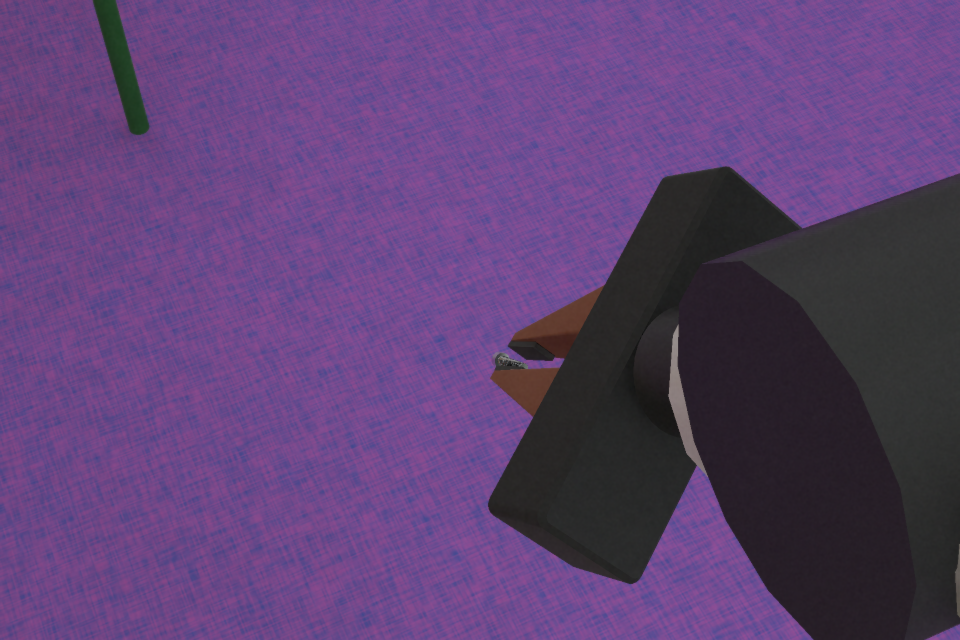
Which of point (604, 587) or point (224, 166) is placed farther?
point (224, 166)

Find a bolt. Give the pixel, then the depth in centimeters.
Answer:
[506, 361], 51.6 centimeters

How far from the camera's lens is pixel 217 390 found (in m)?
1.640

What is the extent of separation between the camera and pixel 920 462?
26.0 centimetres

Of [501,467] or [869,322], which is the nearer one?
[869,322]

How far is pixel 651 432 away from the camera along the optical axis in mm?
412

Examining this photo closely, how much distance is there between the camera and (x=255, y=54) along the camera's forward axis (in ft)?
6.524

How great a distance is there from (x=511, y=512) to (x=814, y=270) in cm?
15.8

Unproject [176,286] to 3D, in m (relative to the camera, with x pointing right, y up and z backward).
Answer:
(-0.387, 0.043, -1.734)

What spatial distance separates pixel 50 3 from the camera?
205.2 cm

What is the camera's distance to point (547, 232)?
1791 mm

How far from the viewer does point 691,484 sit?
1.567m

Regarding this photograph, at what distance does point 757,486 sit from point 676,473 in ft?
0.313

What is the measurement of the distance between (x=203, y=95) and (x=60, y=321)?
42.1 centimetres

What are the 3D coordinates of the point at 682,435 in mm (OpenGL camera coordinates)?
(54, -31, -363)

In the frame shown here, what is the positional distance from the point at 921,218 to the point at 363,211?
60.74 inches

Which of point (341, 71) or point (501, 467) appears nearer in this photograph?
point (501, 467)

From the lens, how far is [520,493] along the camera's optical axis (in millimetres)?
410
